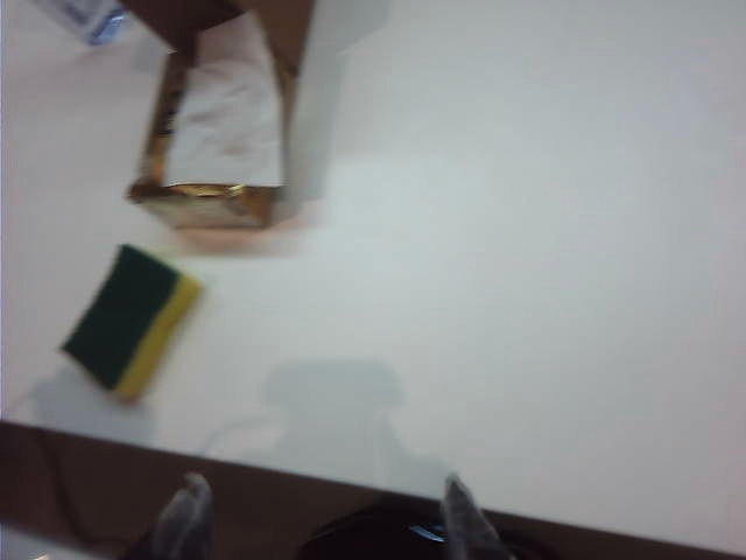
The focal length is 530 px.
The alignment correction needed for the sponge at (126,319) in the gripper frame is 7.5 inches to the left and 6.2 inches down.
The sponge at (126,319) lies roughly 14.2 inches from the fingertips.
